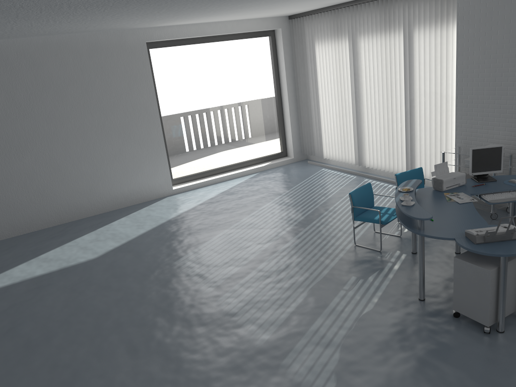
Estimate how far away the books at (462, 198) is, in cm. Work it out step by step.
Edge pixels: (444, 193), (477, 200)
True span: about 36.4 cm
Span in pixels = sqrt((477 - 444)^2 + (200 - 193)^2) = 34 px
Focal length: about 450 px
Distance = focal length * true span / span in pixels = 450 * 36.4 / 34 = 481.8 cm
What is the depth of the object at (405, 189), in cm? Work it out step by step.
Edge pixels: (397, 189), (413, 189)
True span: about 16.9 cm
Span in pixels = 413 - 397 = 16 px
Distance = focal length * true span / span in pixels = 450 * 16.9 / 16 = 475.3 cm
